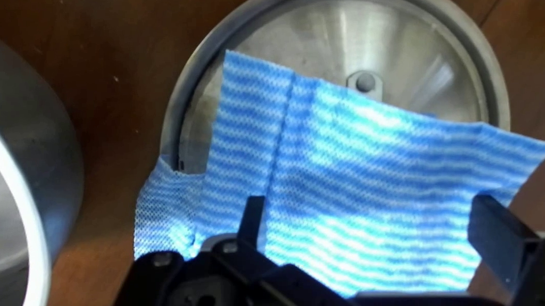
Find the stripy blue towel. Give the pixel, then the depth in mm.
372,182, 168 millimeters
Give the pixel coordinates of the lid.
337,41
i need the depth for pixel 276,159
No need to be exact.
167 millimeters.
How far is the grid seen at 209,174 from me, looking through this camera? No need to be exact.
I don't see any grid in this image.
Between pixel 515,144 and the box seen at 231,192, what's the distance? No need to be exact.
I don't see the box anywhere in the frame.
